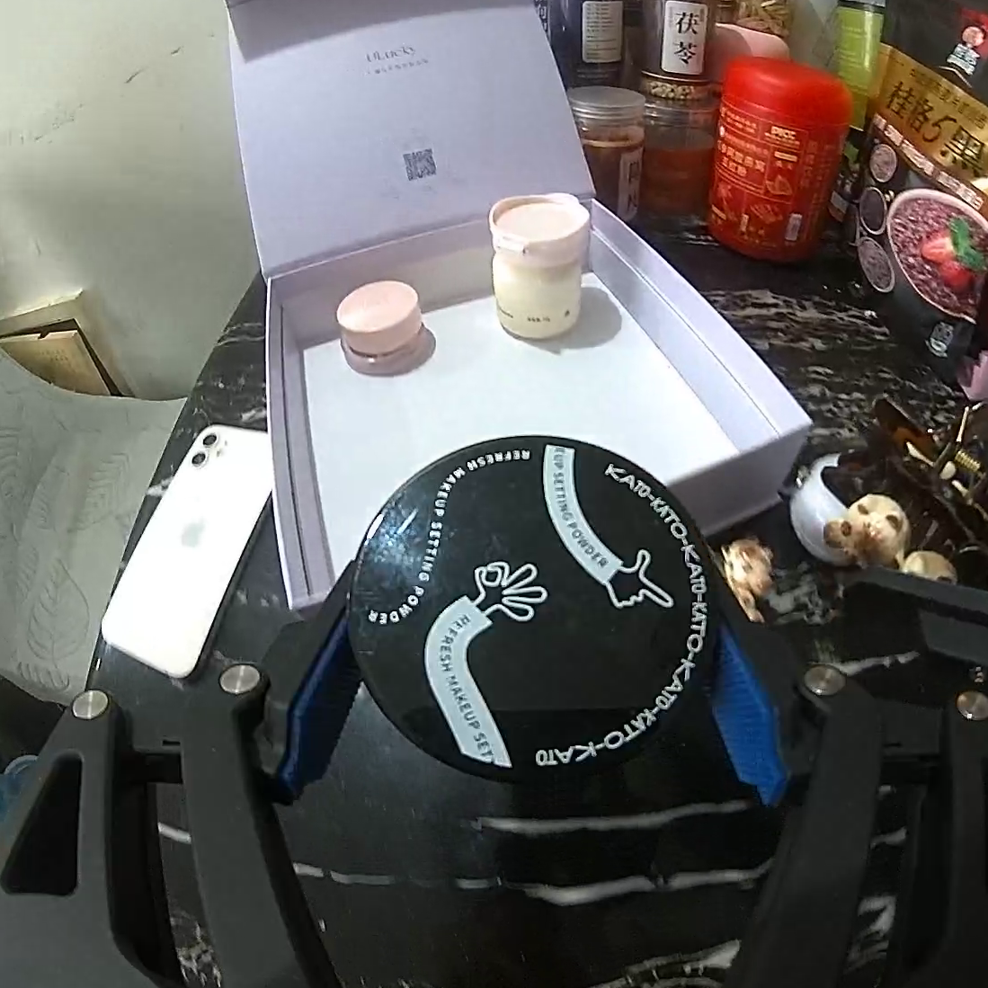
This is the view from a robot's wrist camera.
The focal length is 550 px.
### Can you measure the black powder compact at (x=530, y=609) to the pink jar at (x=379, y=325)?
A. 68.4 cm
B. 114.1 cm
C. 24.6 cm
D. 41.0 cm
C. 24.6 cm

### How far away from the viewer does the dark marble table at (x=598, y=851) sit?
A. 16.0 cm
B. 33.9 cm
A. 16.0 cm

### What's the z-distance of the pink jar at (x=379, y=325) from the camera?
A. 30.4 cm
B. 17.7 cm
A. 30.4 cm

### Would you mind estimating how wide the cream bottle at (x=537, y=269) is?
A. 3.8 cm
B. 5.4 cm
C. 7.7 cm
B. 5.4 cm

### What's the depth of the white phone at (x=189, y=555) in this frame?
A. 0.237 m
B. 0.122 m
A. 0.237 m

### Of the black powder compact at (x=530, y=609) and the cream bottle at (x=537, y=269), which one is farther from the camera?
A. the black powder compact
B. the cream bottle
B. the cream bottle

